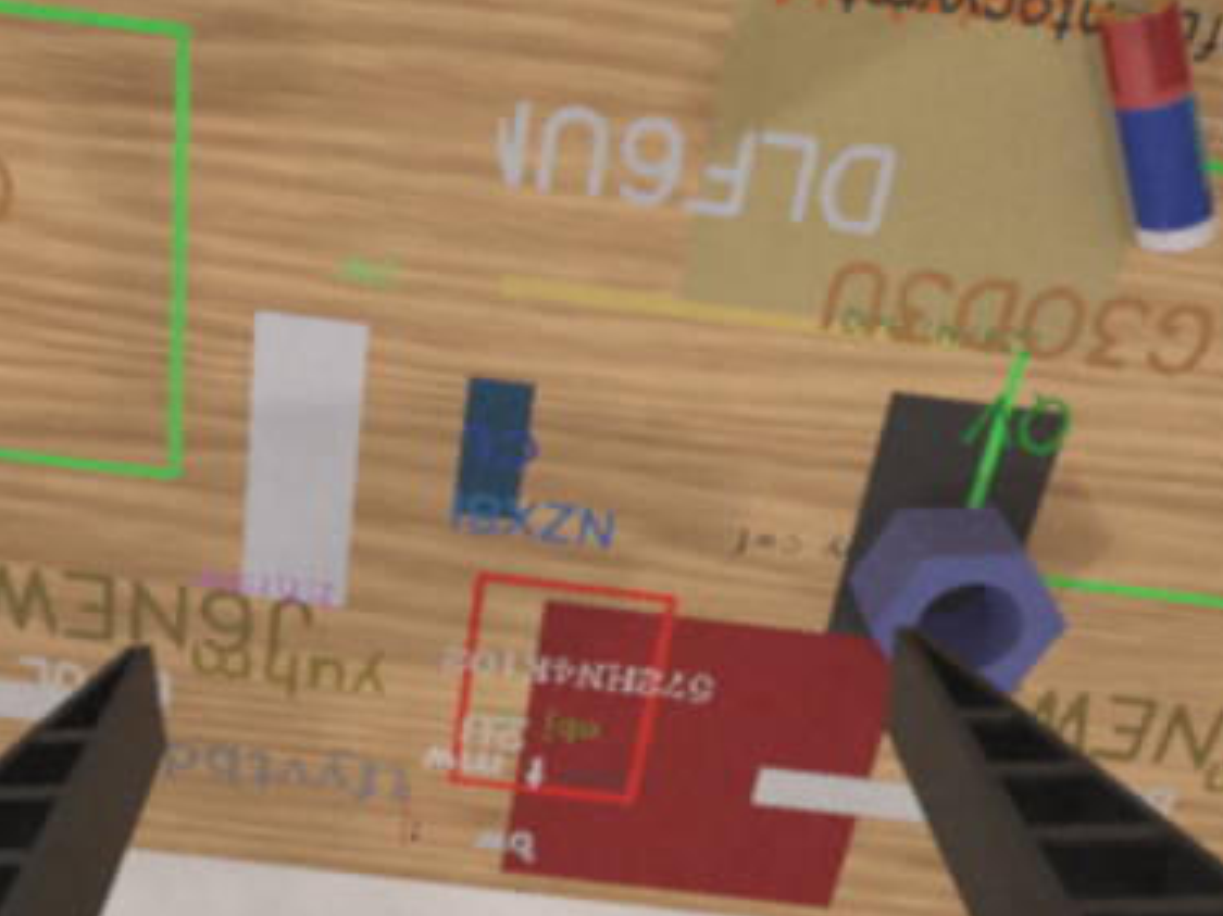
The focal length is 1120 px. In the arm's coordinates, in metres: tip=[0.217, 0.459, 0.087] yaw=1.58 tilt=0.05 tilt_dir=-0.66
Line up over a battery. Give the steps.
Battery: at (1159, 122)
Spot straight below the gripper: (530, 369)
Error right in the picture ≈ 0.125 m
Error up in the picture ≈ 0.059 m
Picture right, in the arm's axes = (cos(yaw), sin(yaw)) = (cos(1.58), sin(1.58)) = (-0.009, 1.000)
Picture up, in the arm's axes = (-sin(yaw), cos(yaw)) = (-1.000, -0.009)
Move = error right × picture right + error up × picture up = 0.125 × (-0.009, 1.000) + 0.059 × (-1.000, -0.009) = (-0.060, 0.124) m
New position = tip + move = (0.217, 0.459) + (-0.060, 0.124) = (0.157, 0.583) m
Length of the move = √((-0.060)² + 0.124²) = 0.138 m
Lined up before the move (within 0.02 m)? 0.138 ≥ 0.02, so no
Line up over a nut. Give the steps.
Nut: at (947, 559)
Spot straight below the gripper: (530, 369)
Error right in the picture ≈ 0.093 m
Error up in the picture ≈ -0.037 m
Picture right, in the arm's axes = (cos(yaw), sin(yaw)) = (cos(1.58), sin(1.58)) = (-0.009, 1.000)
Picture up, in the arm's axes = (-sin(yaw), cos(yaw)) = (-1.000, -0.009)
Move = error right × picture right + error up × picture up = 0.093 × (-0.009, 1.000) + (-0.037) × (-1.000, -0.009) = (0.036, 0.093) m
New position = tip + move = (0.217, 0.459) + (0.036, 0.093) = (0.253, 0.552) m
Length of the move = √(0.036² + 0.093²) = 0.100 m
Lined up before the move (within 0.02 m)? 0.100 ≥ 0.02, so no
